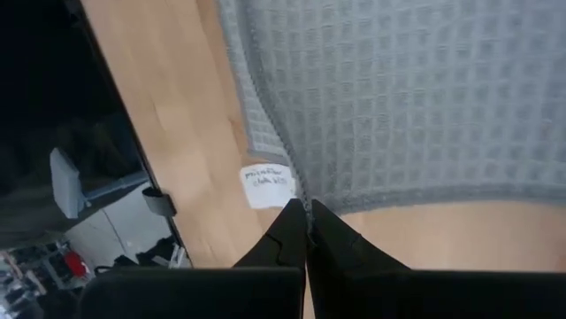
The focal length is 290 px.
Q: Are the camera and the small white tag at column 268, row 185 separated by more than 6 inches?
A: Yep
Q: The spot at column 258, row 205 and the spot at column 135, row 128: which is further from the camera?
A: spot at column 135, row 128
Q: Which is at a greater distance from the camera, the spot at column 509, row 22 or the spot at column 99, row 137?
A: spot at column 99, row 137
